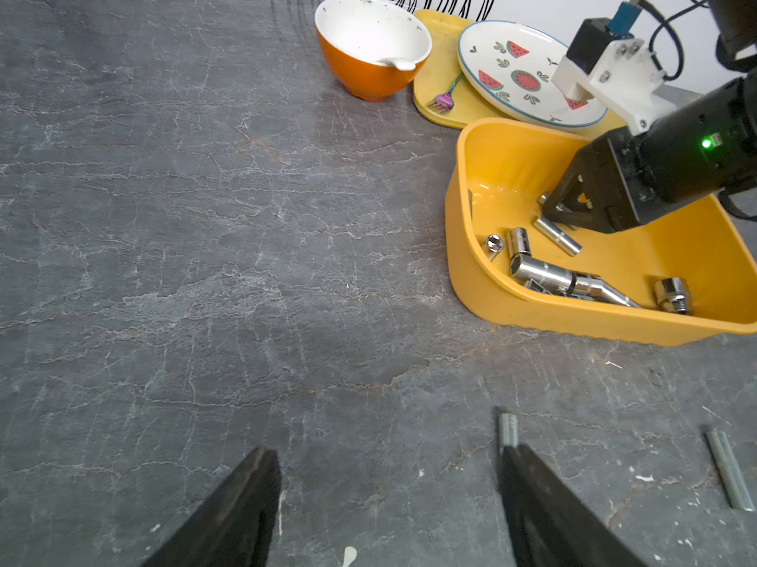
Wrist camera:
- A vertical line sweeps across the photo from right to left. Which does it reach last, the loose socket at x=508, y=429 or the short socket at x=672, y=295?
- The loose socket
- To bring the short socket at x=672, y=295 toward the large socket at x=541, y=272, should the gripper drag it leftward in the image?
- Yes
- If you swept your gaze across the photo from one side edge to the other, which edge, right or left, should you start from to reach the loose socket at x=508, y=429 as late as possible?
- Left
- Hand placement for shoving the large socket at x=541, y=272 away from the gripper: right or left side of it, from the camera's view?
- Left
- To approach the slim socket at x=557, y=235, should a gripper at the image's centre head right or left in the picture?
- Right
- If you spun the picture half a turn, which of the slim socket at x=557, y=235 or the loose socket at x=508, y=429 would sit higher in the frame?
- The loose socket
